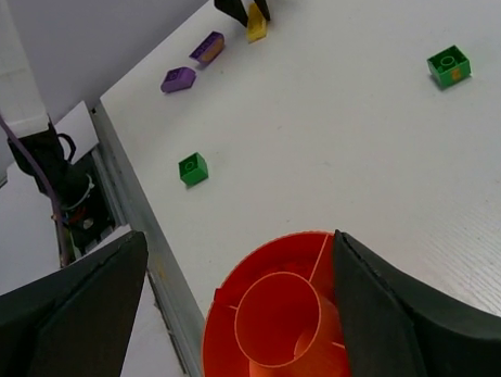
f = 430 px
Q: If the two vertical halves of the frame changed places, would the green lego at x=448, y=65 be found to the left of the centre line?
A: yes
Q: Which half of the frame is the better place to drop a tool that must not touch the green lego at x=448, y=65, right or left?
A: left
